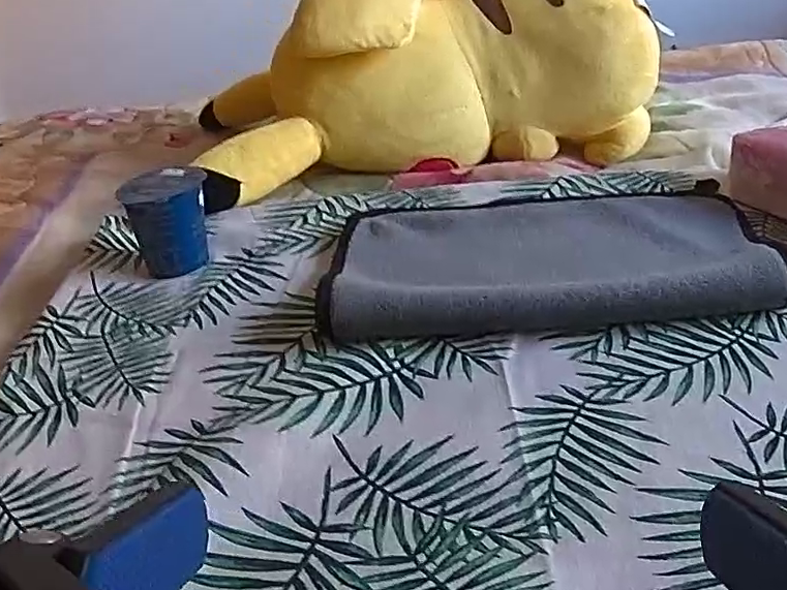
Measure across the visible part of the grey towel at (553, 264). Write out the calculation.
Actual size ≈ 28.2 cm
Edge pixels: (320, 284), (776, 246)
Size in pixels = √((776 − 320)² + (284 − 246)²) = 458 px
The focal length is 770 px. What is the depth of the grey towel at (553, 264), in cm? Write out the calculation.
Depth = focal length × actual size / size in pixels = 770 × 28.2 / 458 = 47.4 cm
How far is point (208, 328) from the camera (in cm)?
47.4
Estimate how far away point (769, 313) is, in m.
0.45
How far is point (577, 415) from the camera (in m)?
0.38
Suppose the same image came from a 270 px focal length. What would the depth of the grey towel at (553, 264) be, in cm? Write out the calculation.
Depth = focal length × actual size / size in pixels = 270 × 28.2 / 458 = 16.6 cm
